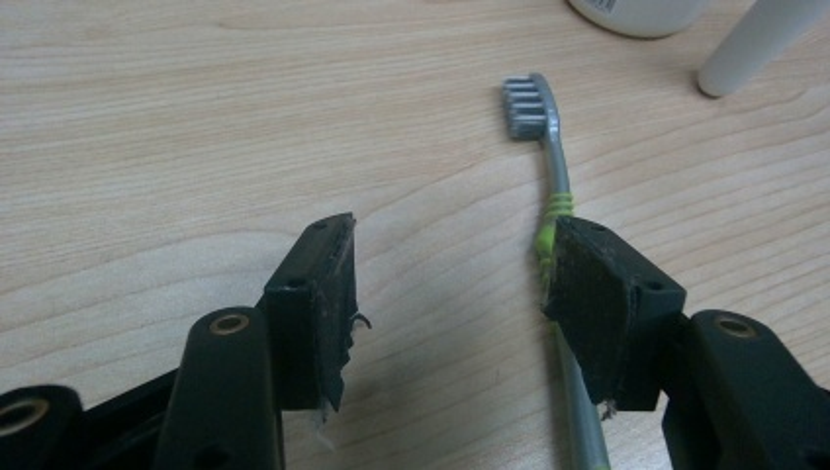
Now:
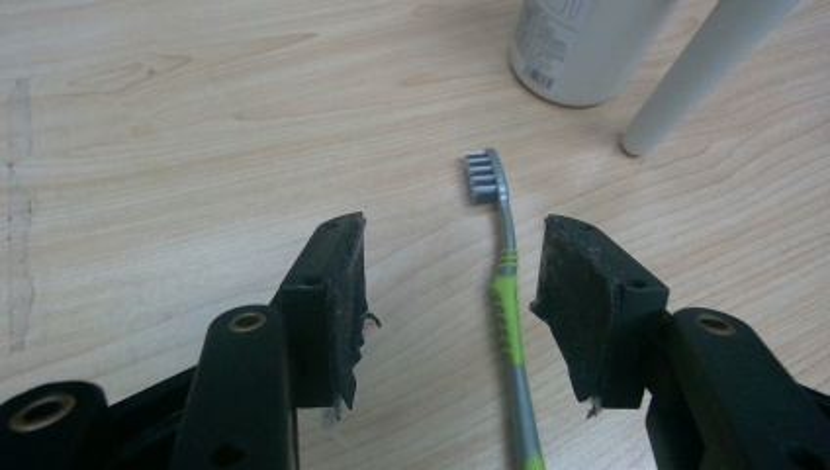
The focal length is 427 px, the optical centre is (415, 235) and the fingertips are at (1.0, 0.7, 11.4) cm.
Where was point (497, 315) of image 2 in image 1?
[544, 278]
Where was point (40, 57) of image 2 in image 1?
out of view
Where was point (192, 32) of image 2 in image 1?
out of view
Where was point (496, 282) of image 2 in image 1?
[543, 235]
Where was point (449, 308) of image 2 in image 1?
[480, 266]
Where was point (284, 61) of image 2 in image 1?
out of view
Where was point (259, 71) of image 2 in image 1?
out of view
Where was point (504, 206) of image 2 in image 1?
[554, 141]
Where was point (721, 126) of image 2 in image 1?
[818, 69]
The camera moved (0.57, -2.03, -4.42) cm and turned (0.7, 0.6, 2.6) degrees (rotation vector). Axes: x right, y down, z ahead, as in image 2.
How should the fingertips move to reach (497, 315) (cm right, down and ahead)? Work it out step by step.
Match in image 1: (544, 278)
Lens distortion: small
With the camera's turn undone = (544, 278) rotated by (-0.7, -0.6, -2.6) degrees = (541, 277)
Parallax in x = 541 - 497 = 44 px
Pixels from centre = 541 - 415 = 126 px
Depth = (focal length * move right - pixels from centre * move ahead) / parallax = (427 * 0.57 - 126 * (-4.42)) / 44 = (243.39 - (-556.92)) / 44 = 800.31 / 44 = 18.2 cm
Right of the camera = (x - centre x) * depth / focal length = (497 - 415) * 18.2 / 427 = 3.5 cm
Down from the camera = (y - centre y) * depth / focal length = (315 - 235) * 18.2 / 427 = 3.4 cm
From the fingertips = (right, down, depth) - fingertips = (3.5, 3.4, 18.2) - (1.0, 0.7, 11.4) = (2.5, 2.7, 6.8) cm
Between the fingers? no
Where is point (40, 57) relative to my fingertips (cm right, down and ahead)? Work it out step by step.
Match in image 1: out of view, so can't triangulate
Estimated depth ~ 22.7 cm
Right of the camera ~ -20.1 cm
Down from the camera ~ -9.5 cm
From the fingertips = (right, down, depth) - fingertips = (-20.1, -9.5, 22.7) - (1.0, 0.7, 11.4) = (-21.1, -10.2, 11.3) cm
Between the fingers? no
